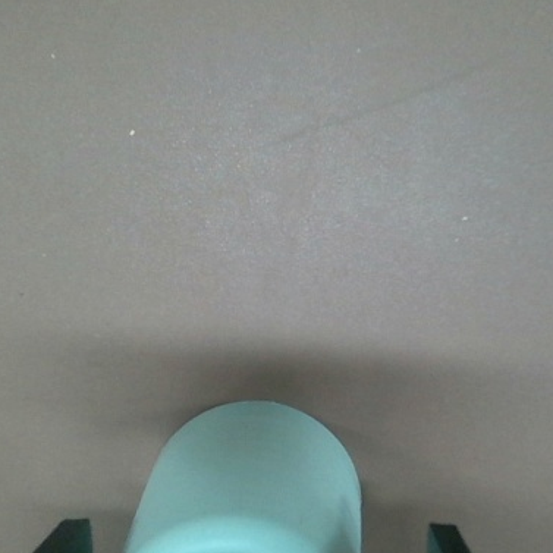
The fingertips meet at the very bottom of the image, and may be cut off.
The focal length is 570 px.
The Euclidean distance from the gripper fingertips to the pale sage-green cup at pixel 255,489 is 3.2 cm.
